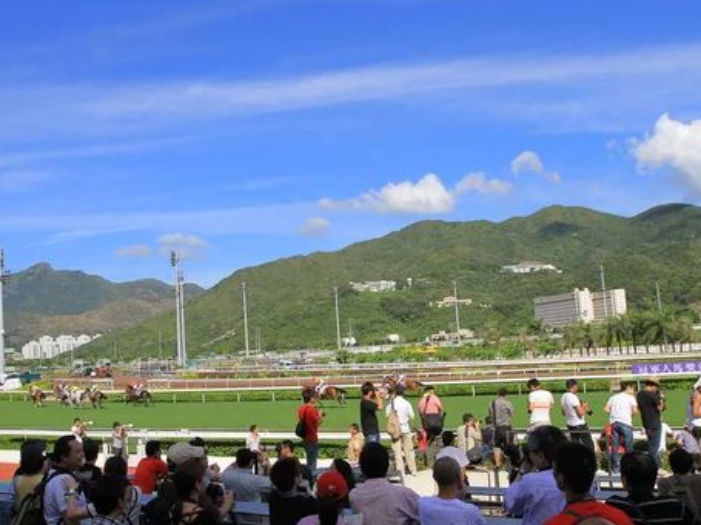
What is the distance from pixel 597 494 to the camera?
5.15 meters

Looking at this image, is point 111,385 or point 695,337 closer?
point 111,385

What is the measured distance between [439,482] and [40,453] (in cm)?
316

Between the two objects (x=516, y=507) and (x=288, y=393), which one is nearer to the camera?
(x=516, y=507)

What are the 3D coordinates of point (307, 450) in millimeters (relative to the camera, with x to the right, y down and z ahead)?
(-684, 2974, 11472)

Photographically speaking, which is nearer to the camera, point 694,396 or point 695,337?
point 694,396

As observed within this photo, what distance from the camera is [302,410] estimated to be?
11.4 m

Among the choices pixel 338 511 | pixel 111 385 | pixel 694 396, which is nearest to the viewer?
pixel 338 511

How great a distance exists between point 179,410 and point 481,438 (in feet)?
65.8

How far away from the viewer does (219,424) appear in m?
24.2

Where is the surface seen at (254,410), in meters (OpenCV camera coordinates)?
(-3.82, 5.92, 28.92)

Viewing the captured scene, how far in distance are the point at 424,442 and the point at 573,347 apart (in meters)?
63.2

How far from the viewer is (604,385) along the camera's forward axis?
95.0ft

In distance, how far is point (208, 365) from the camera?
2929 inches

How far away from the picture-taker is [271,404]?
105ft

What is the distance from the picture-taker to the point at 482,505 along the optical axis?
7485 millimetres

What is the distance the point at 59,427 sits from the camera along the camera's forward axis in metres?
25.7

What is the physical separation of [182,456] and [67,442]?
1.26 m

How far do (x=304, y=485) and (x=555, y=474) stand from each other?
2.74 metres

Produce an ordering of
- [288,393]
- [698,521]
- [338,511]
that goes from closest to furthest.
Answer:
[338,511] < [698,521] < [288,393]

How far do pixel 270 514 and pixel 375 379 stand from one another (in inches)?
1394

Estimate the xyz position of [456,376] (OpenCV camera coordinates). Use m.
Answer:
(5.33, 5.76, 37.10)

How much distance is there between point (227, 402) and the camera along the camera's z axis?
33195 millimetres
